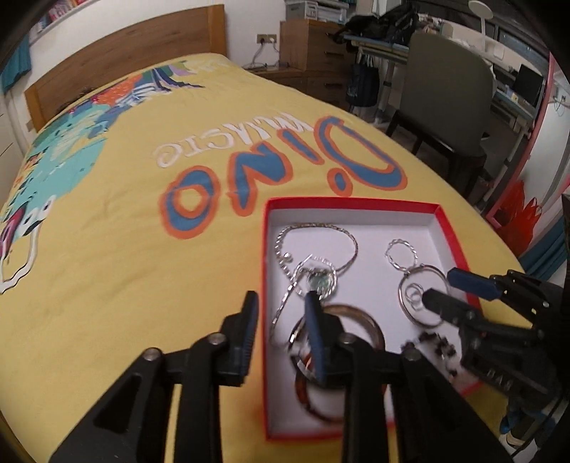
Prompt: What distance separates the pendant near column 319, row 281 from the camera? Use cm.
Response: 19.1

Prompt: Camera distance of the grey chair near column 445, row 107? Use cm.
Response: 53.1

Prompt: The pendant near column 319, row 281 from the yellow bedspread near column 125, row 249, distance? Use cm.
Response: 21.2

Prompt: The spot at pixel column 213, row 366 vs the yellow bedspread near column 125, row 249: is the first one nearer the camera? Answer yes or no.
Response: yes

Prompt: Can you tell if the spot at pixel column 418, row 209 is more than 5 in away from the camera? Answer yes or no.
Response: yes

